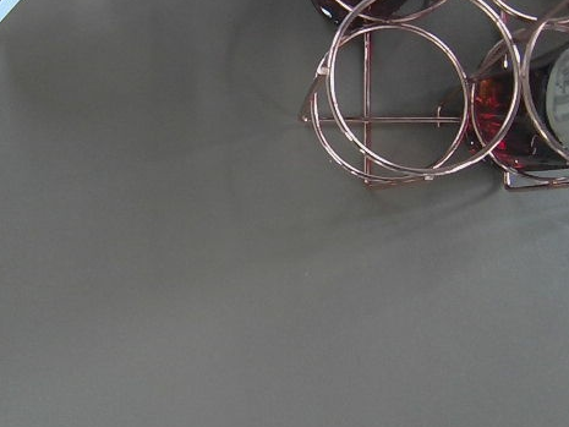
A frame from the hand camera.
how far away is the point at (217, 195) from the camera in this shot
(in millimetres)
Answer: around 363 mm
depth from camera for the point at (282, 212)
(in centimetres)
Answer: around 36.6 cm
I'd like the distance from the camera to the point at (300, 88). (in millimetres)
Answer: around 369 mm
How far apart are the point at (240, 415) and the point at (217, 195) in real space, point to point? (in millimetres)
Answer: around 139 mm
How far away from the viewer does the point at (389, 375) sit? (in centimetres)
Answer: around 36.9 cm
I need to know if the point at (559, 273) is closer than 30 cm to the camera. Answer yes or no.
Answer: no
